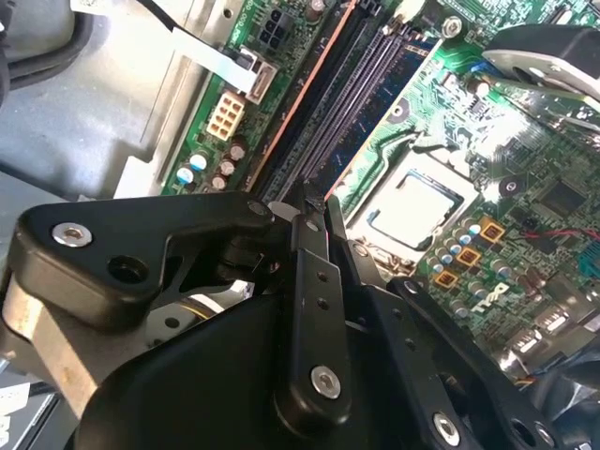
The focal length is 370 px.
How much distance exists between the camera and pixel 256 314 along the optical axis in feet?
0.27

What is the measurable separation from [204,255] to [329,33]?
9.9cm

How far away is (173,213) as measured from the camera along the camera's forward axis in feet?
0.30

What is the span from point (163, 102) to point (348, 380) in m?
0.17

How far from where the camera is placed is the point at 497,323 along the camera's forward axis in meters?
0.24

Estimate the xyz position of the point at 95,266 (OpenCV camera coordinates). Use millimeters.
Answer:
(-37, 8, 66)

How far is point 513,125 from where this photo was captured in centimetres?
17.7

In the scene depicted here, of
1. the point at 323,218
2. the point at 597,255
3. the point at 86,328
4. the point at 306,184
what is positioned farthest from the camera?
the point at 597,255

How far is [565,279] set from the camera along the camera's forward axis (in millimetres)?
221

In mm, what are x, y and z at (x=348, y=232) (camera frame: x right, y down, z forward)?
(27, 5, 201)

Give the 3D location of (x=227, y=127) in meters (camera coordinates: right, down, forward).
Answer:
(-0.032, -0.043, 0.165)

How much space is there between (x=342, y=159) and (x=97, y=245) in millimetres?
113

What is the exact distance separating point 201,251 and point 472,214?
0.510ft

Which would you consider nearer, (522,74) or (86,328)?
(86,328)

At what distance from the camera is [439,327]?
10.2 centimetres

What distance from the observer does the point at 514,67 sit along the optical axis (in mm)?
129

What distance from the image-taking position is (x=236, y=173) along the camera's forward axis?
0.579 feet

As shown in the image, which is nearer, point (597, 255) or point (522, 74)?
point (522, 74)

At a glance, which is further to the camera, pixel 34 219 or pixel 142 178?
pixel 142 178

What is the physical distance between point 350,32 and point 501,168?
0.340 feet

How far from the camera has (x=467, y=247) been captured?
204mm

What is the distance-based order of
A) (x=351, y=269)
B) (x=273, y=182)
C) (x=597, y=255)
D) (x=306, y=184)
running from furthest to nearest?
1. (x=597, y=255)
2. (x=273, y=182)
3. (x=306, y=184)
4. (x=351, y=269)

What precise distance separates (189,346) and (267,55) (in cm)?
13.1
